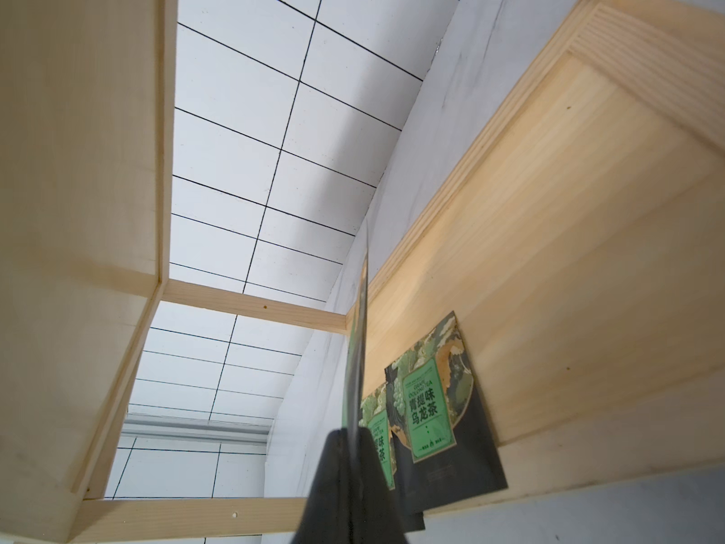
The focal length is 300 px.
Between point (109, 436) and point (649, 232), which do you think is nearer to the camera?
point (649, 232)

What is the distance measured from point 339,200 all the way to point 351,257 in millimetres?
80

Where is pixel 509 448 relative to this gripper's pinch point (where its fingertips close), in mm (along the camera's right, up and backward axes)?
(72, -26, -49)

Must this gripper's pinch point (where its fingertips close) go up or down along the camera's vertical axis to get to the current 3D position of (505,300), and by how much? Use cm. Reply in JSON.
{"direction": "up", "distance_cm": 3.7}

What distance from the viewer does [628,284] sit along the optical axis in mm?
119

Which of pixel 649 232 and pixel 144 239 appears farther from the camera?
pixel 144 239

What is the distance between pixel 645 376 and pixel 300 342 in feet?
1.748

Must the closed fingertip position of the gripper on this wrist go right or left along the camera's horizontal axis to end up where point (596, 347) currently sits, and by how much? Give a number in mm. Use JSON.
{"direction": "right", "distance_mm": 96}

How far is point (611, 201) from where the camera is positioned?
0.421 ft

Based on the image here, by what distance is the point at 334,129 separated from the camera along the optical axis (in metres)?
0.393

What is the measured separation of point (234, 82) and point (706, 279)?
16.18 inches

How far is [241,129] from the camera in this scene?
373mm

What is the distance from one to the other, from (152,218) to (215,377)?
1.629ft

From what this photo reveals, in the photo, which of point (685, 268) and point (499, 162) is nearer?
point (685, 268)

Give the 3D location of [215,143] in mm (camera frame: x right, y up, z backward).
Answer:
(-187, 152, -376)

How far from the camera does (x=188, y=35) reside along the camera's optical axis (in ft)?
1.036

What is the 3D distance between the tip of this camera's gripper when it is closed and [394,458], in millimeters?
133

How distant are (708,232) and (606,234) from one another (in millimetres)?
28

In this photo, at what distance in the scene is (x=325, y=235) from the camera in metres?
0.472

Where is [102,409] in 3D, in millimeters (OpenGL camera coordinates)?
(-161, -79, -179)

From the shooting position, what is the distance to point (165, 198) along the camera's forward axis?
0.666 ft

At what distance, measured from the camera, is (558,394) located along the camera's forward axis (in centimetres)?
13.3

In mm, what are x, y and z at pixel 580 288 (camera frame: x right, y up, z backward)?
(92, -6, -134)

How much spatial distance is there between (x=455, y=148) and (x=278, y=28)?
23.5 cm

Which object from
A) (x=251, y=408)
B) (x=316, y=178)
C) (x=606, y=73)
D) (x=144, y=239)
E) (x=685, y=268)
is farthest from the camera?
(x=251, y=408)

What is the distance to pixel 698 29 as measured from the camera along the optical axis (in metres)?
0.112

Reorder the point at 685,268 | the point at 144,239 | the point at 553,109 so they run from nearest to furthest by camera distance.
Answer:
1. the point at 685,268
2. the point at 553,109
3. the point at 144,239
